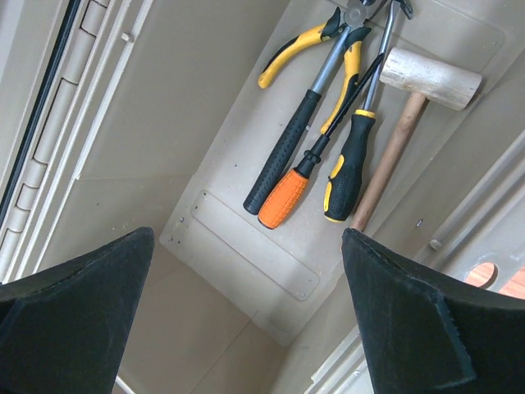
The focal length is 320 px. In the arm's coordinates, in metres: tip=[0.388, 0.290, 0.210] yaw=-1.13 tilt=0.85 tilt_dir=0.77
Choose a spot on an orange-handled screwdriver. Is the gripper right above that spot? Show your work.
Orange-handled screwdriver: at (289, 190)
Going straight down, the gripper lands at: (317, 201)
Offset right in the image ≈ -0.023 m
Offset up in the image ≈ 0.012 m
Image right, in the arm's axes = (cos(yaw), sin(yaw)) = (cos(-1.13), sin(-1.13)) = (0.427, -0.904)
Image up, in the arm's axes = (-sin(yaw), cos(yaw)) = (0.904, 0.427)
Move = offset right * image right + offset up * image up = -0.023 * (0.427, -0.904) + 0.012 * (0.904, 0.427) = (0.001, 0.026) m
Target = tip + move = (0.388, 0.290) + (0.001, 0.026) = (0.389, 0.316) m
Distance to move = sqrt(0.001^2 + 0.026^2) = 0.026 m
Lined up (within 0.02 m)? 0.026 >= 0.02, so no
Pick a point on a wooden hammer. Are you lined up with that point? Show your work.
Wooden hammer: at (436, 81)
Going straight down, the gripper lands at: (317, 201)
Offset right in the image ≈ 0.099 m
Offset up in the image ≈ 0.102 m
Image right, in the arm's axes = (cos(yaw), sin(yaw)) = (cos(-1.13), sin(-1.13)) = (0.427, -0.904)
Image up, in the arm's axes = (-sin(yaw), cos(yaw)) = (0.904, 0.427)
Move = offset right * image right + offset up * image up = 0.099 * (0.427, -0.904) + 0.102 * (0.904, 0.427) = (0.134, -0.046) m
Target = tip + move = (0.388, 0.290) + (0.134, -0.046) = (0.522, 0.244) m
Distance to move = sqrt(0.134^2 + (-0.046)^2) = 0.142 m
Lined up (within 0.02 m)? 0.142 >= 0.02, so no
